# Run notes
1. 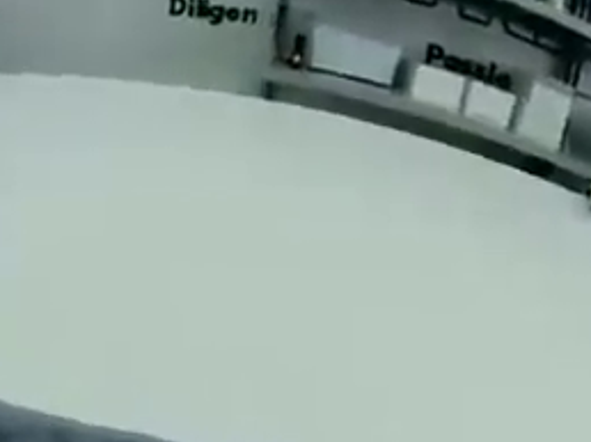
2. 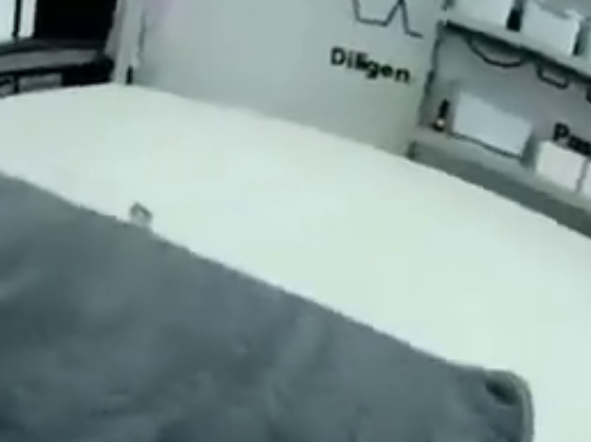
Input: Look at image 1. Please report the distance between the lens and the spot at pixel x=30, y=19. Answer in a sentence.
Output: The scene depth at the spot at pixel x=30, y=19 is 215 cm.
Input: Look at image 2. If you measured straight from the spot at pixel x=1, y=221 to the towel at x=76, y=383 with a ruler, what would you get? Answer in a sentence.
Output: Taking depth into account, the spot at pixel x=1, y=221 and the towel at x=76, y=383 are 22 cm apart.
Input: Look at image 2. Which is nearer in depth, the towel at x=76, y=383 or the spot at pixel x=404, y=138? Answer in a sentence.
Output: Between the towel at x=76, y=383 and the spot at pixel x=404, y=138, the lens is nearest to the towel at x=76, y=383.
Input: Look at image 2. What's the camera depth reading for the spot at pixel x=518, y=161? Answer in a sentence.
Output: The z-distance from the camera to the spot at pixel x=518, y=161 is 216 cm.
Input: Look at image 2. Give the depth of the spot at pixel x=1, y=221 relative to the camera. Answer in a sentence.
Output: Looking through the camera, the spot at pixel x=1, y=221 is about 37 cm away.
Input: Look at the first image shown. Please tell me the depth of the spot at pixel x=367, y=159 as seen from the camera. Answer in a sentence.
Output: The spot at pixel x=367, y=159 has a depth from the camera of 56 cm.
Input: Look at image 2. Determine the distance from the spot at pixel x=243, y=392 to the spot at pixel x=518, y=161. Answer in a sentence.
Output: Between the spot at pixel x=243, y=392 and the spot at pixel x=518, y=161, the distance is 225 cm.
